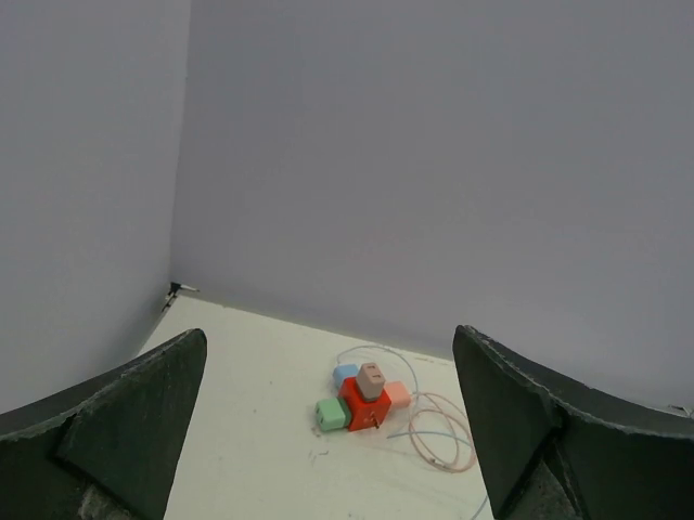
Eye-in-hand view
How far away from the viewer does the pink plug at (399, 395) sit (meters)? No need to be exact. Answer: 0.67 m
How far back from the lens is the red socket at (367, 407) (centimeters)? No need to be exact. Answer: 63 cm
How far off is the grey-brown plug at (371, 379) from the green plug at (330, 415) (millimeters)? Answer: 83 mm
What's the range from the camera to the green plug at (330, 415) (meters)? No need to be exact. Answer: 0.62 m
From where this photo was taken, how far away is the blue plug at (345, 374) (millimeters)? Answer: 698 mm
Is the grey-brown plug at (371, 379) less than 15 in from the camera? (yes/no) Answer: no
